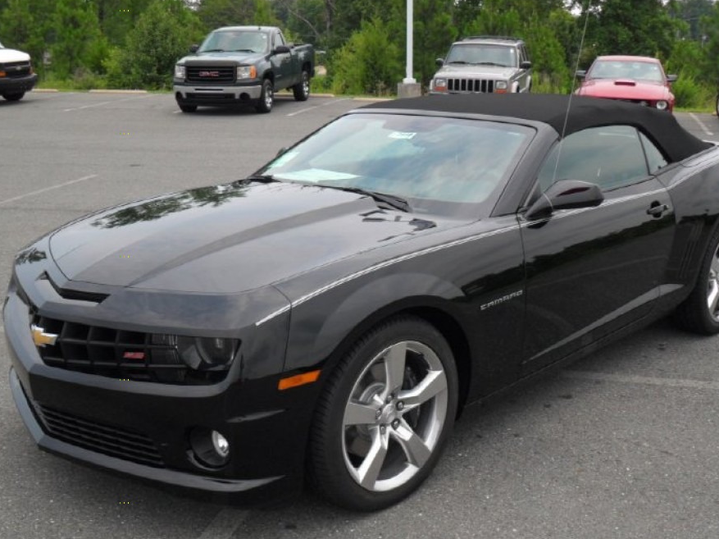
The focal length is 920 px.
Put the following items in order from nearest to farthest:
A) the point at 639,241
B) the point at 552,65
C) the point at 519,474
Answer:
the point at 519,474
the point at 639,241
the point at 552,65

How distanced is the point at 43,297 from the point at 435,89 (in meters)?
16.7

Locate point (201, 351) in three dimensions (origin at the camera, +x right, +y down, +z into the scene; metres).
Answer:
(-0.52, 0.27, 3.02)

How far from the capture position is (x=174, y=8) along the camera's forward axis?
129 feet

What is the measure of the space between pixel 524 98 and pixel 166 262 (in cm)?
240

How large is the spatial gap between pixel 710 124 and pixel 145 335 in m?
18.5

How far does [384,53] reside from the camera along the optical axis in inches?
1081

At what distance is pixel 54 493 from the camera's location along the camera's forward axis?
11.7 feet

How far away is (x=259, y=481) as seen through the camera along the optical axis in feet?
10.1

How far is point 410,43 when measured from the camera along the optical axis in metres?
24.6

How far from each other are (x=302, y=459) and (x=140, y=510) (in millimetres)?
733

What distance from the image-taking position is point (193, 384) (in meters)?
3.01

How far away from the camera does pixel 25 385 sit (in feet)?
11.2

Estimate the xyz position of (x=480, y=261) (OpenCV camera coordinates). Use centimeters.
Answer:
(49, -3, 370)

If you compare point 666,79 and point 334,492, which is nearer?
point 334,492

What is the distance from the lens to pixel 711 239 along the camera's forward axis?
17.1 ft

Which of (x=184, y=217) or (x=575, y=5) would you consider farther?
(x=575, y=5)

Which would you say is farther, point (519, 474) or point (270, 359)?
point (519, 474)

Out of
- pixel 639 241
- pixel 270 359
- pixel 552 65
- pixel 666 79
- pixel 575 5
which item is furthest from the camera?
pixel 575 5

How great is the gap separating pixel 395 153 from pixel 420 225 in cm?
79

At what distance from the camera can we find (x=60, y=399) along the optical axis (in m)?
3.23

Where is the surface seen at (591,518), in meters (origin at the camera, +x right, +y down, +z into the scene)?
(0.86, 0.93, 3.38)

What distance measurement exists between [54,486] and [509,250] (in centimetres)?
207
